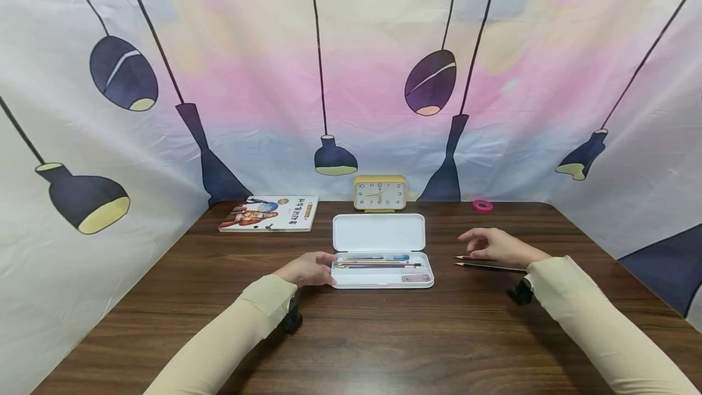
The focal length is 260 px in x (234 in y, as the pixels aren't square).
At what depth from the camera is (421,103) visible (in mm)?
538

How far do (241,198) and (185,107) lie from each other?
0.30 m

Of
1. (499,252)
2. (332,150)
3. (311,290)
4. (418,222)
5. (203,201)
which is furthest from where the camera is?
(203,201)

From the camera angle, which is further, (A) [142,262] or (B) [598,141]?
(B) [598,141]

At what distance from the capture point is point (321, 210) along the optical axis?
0.75 m

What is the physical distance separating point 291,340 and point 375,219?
29.3 cm

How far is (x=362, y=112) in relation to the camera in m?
0.55

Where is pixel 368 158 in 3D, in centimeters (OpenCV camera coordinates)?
(2.4, -10.9, 66.1)

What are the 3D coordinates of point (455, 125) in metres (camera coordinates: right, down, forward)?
(0.219, -0.178, 0.584)

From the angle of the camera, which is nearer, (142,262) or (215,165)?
(142,262)

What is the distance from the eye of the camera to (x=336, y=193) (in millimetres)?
767

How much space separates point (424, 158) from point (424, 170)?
0.05 metres

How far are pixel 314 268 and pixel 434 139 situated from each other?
1.360ft

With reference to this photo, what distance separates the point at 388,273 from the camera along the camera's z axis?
515 mm

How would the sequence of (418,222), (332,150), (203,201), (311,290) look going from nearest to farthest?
(311,290)
(418,222)
(332,150)
(203,201)

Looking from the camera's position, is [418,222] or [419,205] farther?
[419,205]

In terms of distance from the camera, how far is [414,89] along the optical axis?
51.1cm

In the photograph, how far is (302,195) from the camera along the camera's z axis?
781 mm

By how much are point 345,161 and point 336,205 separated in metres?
0.17

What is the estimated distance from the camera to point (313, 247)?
0.61 meters

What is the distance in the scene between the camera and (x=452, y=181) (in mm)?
701

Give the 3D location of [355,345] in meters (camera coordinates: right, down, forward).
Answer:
(-0.006, 0.259, 0.406)

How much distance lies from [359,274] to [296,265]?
5.50 inches
